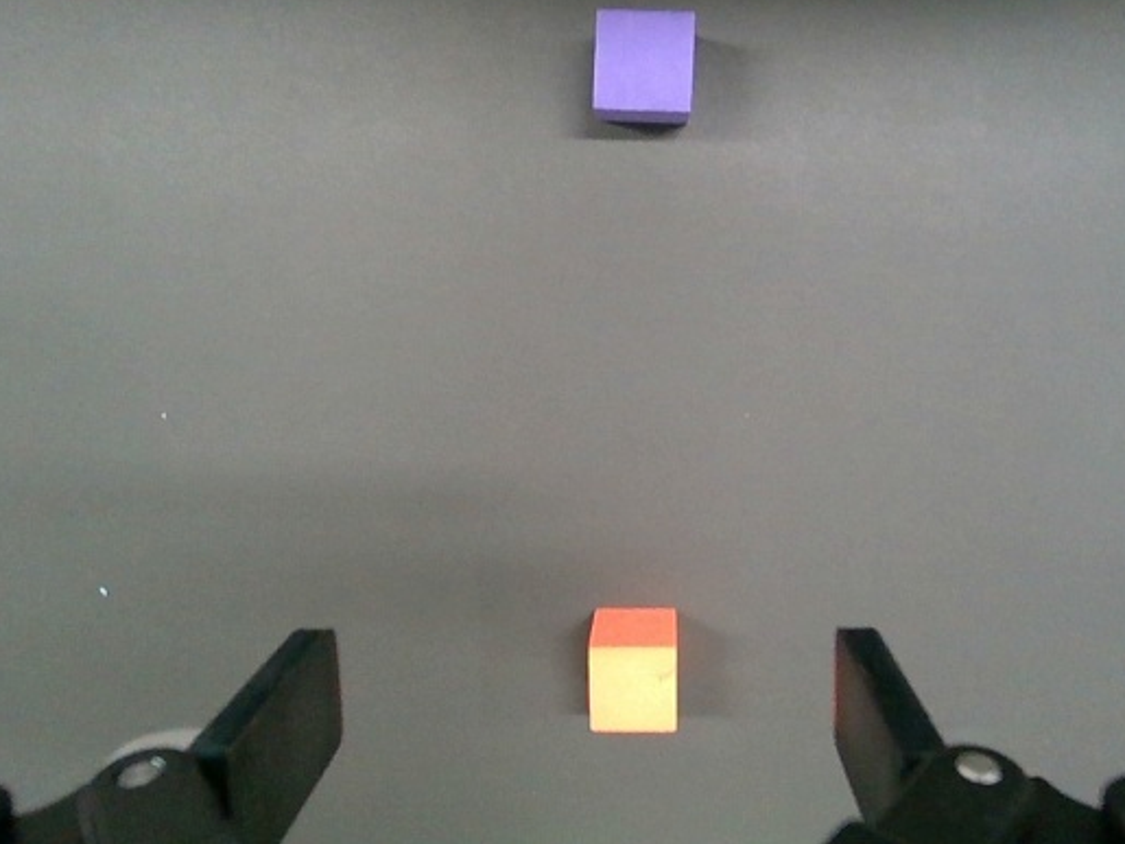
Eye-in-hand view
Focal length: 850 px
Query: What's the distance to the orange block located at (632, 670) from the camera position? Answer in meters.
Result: 0.574 m
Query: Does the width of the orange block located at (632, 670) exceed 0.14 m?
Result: no
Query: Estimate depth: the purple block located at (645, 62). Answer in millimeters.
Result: 515 mm
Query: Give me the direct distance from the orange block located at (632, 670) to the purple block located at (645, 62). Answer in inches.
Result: 15.6 in
